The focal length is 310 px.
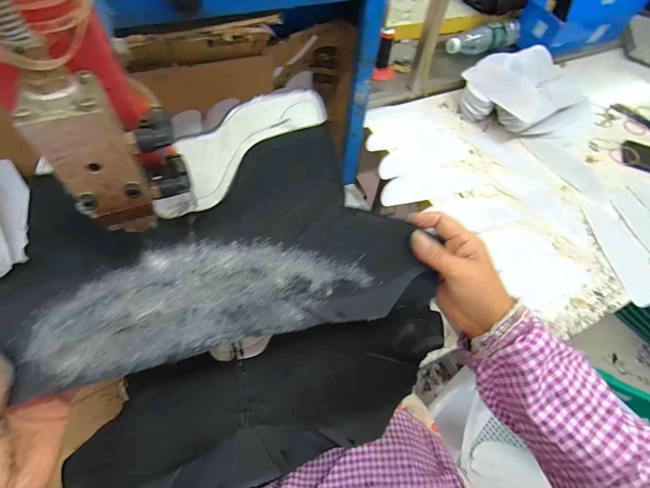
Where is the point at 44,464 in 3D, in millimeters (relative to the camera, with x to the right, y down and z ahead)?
(-216, 170, 242)

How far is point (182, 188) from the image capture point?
0.217 metres

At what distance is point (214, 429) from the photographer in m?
0.321

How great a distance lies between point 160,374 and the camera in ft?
1.169

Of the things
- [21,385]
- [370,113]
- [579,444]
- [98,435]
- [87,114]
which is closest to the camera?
[87,114]

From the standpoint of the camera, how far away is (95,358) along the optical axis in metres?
0.243

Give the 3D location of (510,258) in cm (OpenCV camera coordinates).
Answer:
(29.6, 2.3, 50.0)

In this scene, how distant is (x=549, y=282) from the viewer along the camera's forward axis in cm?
47.4

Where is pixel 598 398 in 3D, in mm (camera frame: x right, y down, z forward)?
(247, 140, 284)

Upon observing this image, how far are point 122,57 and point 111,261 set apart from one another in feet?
0.529

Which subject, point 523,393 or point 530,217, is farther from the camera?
point 530,217

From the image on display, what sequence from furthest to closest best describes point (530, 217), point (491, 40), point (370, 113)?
point (491, 40)
point (370, 113)
point (530, 217)

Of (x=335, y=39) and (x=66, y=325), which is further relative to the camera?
(x=335, y=39)

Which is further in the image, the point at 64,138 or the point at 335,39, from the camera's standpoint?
the point at 335,39

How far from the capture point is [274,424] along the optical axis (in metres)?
0.336

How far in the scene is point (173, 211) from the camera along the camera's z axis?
0.275 m

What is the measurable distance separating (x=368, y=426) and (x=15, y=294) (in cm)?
37.3

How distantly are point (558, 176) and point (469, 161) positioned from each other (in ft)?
0.600

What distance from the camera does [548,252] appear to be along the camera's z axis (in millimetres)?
502

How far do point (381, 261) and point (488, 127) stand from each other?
55.1cm

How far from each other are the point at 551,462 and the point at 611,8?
3.771ft

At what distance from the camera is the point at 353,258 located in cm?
30.5

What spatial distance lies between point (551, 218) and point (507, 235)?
98mm
